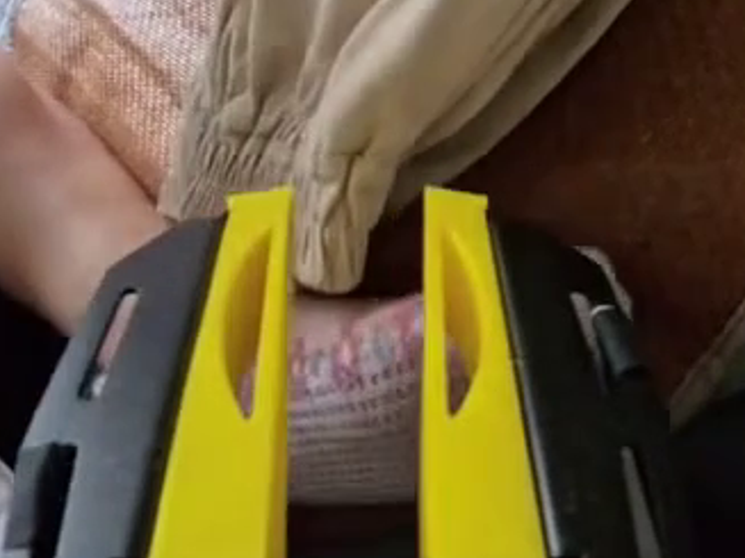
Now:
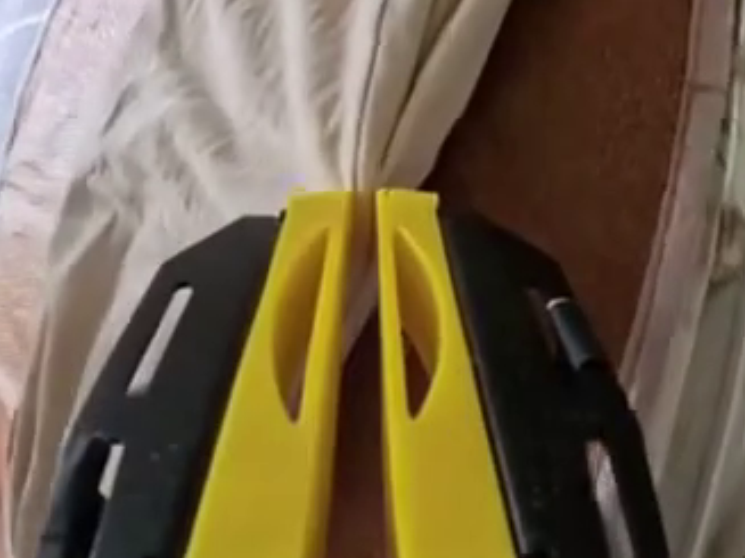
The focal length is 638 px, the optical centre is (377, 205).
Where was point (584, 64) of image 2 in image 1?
out of view
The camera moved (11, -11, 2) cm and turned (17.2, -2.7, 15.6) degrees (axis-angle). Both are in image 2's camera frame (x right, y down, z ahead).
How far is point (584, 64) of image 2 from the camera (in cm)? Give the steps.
Match in image 1: out of view, so can't triangulate
Depth by eye: about 20.5 cm
